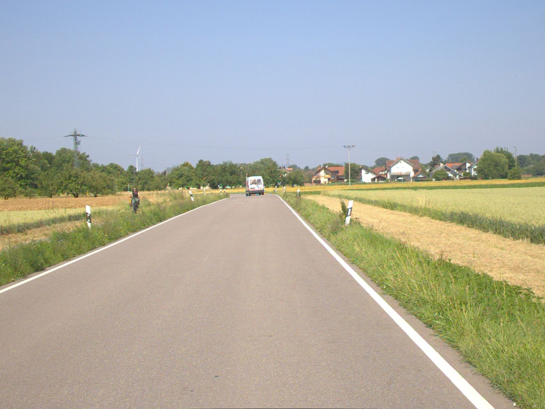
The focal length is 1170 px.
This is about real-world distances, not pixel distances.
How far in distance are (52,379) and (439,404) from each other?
318 cm

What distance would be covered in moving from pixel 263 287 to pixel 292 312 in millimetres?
3179

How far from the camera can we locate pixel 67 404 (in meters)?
8.30

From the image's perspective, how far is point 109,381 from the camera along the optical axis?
9.04 meters

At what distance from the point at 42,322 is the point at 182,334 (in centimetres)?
231

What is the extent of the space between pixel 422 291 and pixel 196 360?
15.5ft

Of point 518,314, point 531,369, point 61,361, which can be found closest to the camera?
point 531,369

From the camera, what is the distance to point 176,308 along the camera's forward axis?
14.1 meters

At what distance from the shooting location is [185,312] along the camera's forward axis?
13.7 meters

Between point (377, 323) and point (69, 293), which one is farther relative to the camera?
point (69, 293)

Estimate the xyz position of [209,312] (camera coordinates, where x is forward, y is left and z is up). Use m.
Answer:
(13.70, 0.73, -1.26)

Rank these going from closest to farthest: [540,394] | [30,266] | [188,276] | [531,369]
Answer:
1. [540,394]
2. [531,369]
3. [188,276]
4. [30,266]

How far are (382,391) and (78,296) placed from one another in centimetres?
855

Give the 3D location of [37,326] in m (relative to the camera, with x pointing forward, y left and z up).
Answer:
(13.03, 2.62, -1.34)

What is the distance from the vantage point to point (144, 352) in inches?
413

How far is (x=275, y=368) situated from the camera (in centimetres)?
954

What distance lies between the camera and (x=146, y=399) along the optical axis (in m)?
8.28

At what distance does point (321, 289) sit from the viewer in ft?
54.4

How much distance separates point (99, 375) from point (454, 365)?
295 cm

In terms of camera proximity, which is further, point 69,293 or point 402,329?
point 69,293

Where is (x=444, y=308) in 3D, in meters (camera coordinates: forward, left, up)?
(12.26, -1.81, -1.09)

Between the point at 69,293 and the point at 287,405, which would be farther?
the point at 69,293

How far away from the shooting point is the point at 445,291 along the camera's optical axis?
13.0 metres
